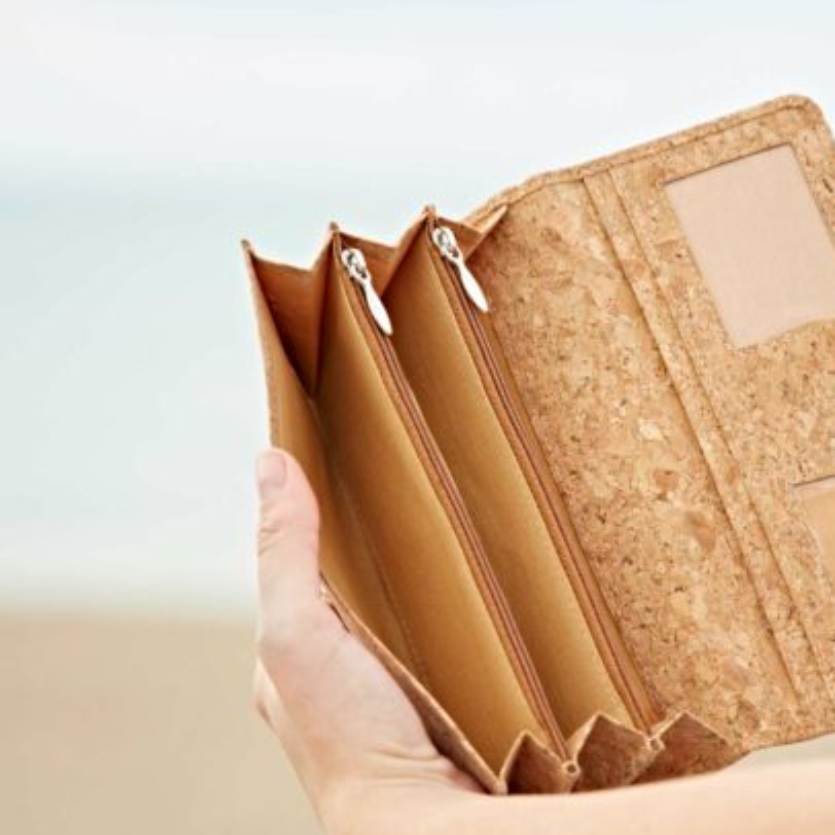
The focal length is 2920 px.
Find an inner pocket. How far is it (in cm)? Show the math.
Pixel: (418, 543)
Endpoints: (328, 264), (509, 753)
Span in the image = sqrt((509 - 328)^2 + (753 - 264)^2) = 521 px
Real span ≈ 15.5 cm
Distance = focal length * real span / span in the image = 2920 * 15.5 / 521 = 86.9 cm
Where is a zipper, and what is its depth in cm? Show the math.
Pixel: (537, 474)
Endpoints: (426, 210), (644, 729)
Span in the image = sqrt((644 - 426)^2 + (729 - 210)^2) = 563 px
Real span ≈ 16.9 cm
Distance = focal length * real span / span in the image = 2920 * 16.9 / 563 = 87.7 cm
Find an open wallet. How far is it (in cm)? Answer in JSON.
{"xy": [634, 461], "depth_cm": 89.8}
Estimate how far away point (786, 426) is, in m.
0.909
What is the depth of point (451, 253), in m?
0.880
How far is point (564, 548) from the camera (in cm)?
87.0
